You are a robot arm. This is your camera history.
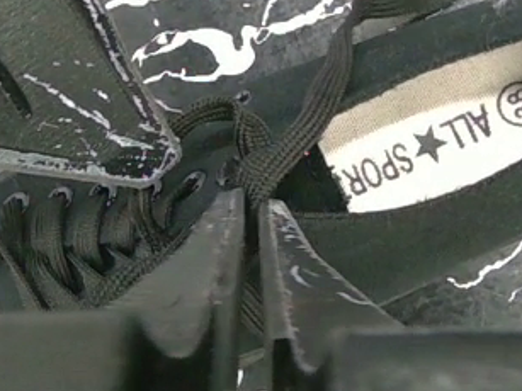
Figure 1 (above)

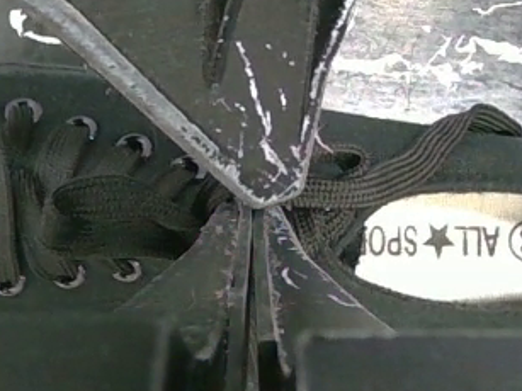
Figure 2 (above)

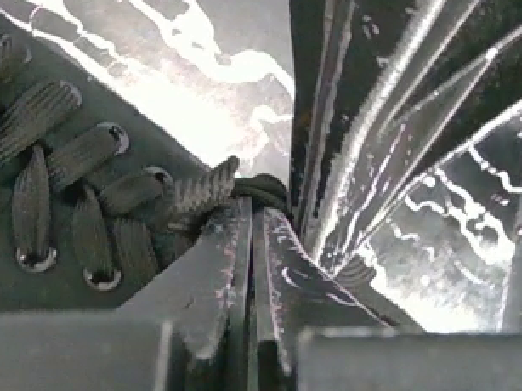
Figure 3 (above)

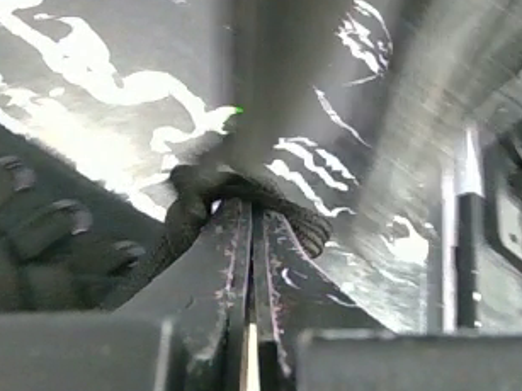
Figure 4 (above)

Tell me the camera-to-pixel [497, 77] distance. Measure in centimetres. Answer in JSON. {"value_cm": 11.6}
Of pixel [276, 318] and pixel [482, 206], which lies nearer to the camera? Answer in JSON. {"value": "pixel [276, 318]"}
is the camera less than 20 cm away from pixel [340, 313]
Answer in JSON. {"value": true}
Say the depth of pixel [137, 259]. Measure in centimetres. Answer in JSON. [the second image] {"value_cm": 17.8}
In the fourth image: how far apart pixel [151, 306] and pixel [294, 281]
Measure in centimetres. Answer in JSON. {"value_cm": 2.2}
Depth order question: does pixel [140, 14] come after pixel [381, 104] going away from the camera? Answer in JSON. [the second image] {"value": false}
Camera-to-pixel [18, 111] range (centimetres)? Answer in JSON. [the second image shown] {"value_cm": 17.6}
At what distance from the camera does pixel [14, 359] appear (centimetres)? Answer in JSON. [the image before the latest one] {"value_cm": 3.4}
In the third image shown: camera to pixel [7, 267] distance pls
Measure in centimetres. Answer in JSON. {"value_cm": 15.7}
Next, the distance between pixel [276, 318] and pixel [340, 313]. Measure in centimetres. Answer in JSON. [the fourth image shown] {"value_cm": 0.9}
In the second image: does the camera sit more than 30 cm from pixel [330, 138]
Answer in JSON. {"value": false}
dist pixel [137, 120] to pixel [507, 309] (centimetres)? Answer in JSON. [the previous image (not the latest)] {"value_cm": 22.8}
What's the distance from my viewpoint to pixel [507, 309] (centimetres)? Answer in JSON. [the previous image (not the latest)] {"value_cm": 33.0}
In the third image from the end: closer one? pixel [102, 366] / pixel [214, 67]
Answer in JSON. {"value": "pixel [102, 366]"}
